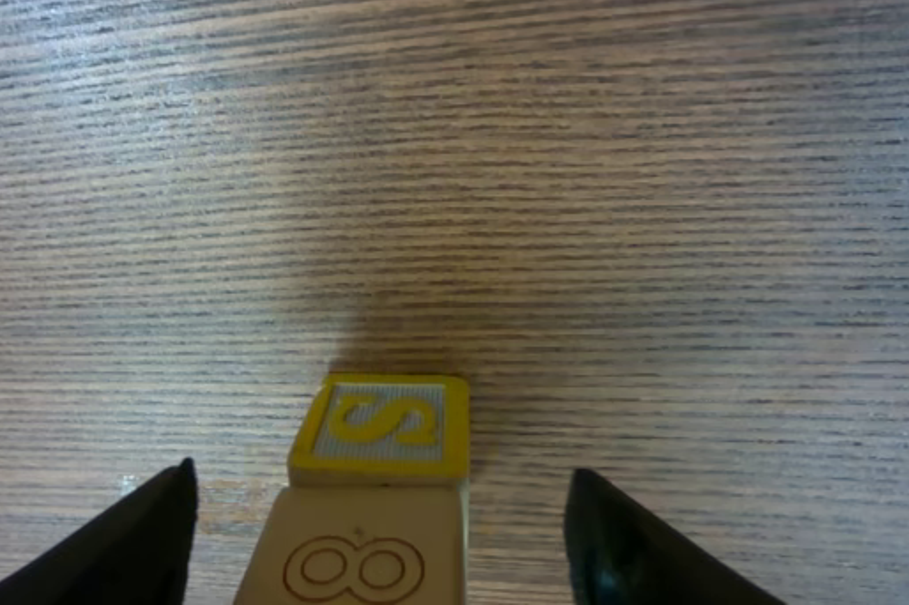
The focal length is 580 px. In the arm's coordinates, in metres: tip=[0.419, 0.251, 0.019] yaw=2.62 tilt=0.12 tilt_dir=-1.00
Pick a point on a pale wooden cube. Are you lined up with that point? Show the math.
Pale wooden cube: at (359, 545)
Going straight down, the gripper lands at: (379, 495)
Offset right in the picture ≈ -0.001 m
Offset up in the picture ≈ 0.004 m
Picture right, in the arm's axes = (cos(yaw), sin(yaw)) = (cos(2.62), sin(2.62)) = (-0.867, 0.498)
Picture up, in the arm's axes = (-sin(yaw), cos(yaw)) = (-0.498, -0.867)
Move = offset right × picture right + offset up × picture up = -0.001 × (-0.867, 0.498) + 0.004 × (-0.498, -0.867) = (-0.001, -0.004) m
Goal = tip + move = (0.419, 0.251) + (-0.001, -0.004) = (0.418, 0.247) m
Length of the move = √((-0.001)² + (-0.004)²) = 0.004 m
Lined up (within 0.02 m)? 0.004 < 0.02, so yes
